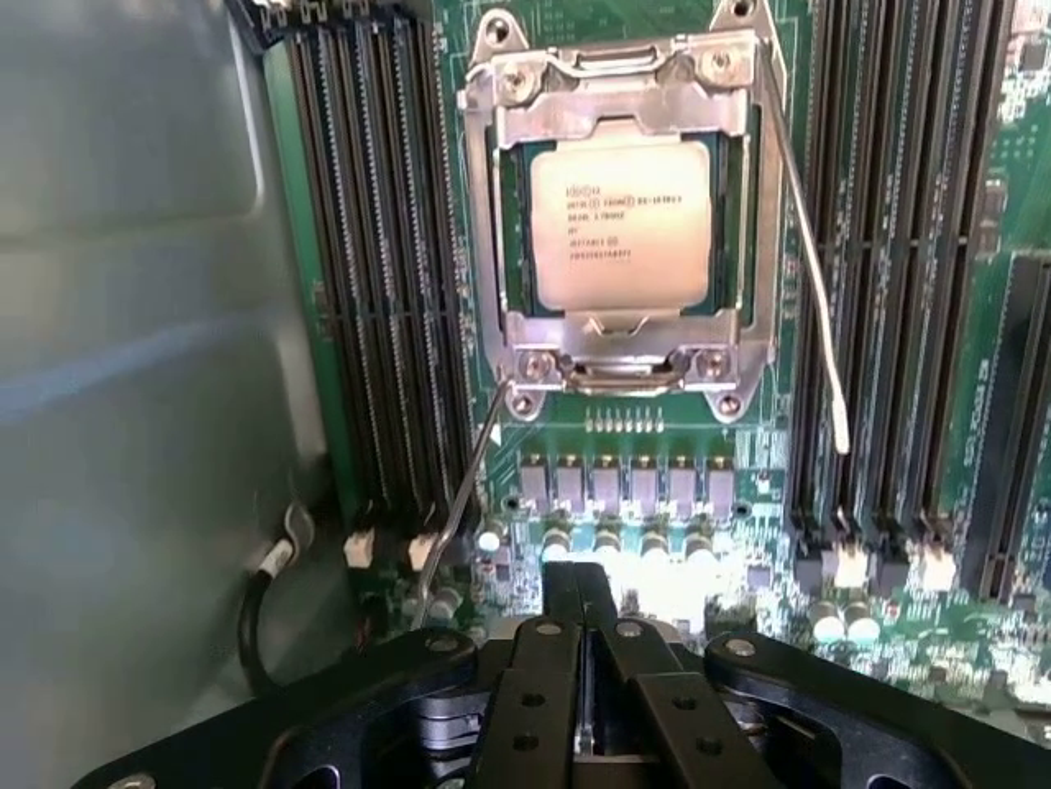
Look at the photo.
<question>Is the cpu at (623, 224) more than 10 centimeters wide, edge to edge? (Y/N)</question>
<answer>N</answer>
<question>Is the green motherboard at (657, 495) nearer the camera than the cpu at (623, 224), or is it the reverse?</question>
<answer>the cpu</answer>
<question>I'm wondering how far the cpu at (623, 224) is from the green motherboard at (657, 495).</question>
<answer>7 centimeters</answer>
